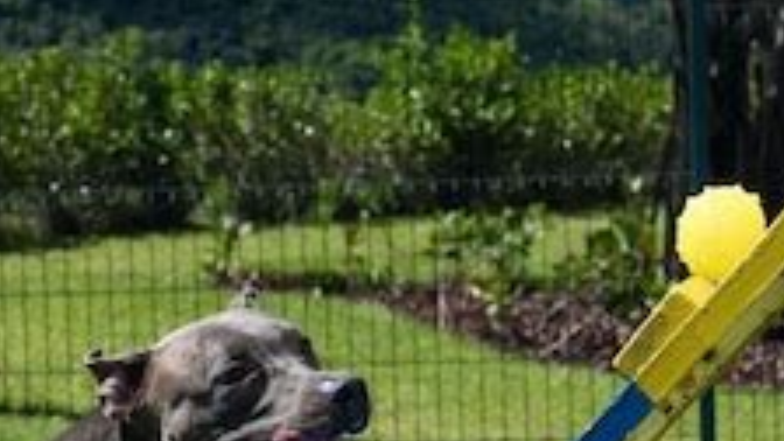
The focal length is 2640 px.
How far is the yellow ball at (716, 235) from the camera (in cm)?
323.8
